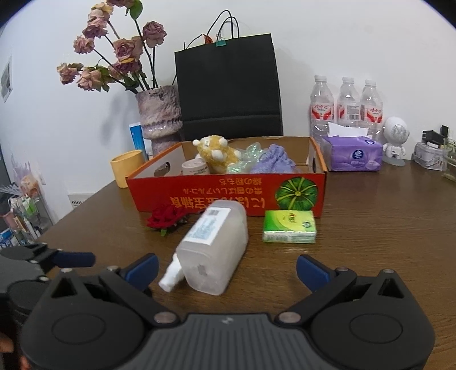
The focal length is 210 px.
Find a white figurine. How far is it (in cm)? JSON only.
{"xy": [396, 133], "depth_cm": 40.4}
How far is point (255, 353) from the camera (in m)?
0.042
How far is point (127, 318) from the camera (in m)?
0.051
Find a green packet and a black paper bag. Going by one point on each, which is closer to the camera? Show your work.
Green packet: at (284, 226), depth ≈ 25.5 cm
Black paper bag: at (228, 85), depth ≈ 44.3 cm
Depths: 25.5 < 44.3
Closer: green packet
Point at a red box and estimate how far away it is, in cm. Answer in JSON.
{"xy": [159, 183], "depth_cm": 32.8}
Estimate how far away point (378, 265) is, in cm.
19.2
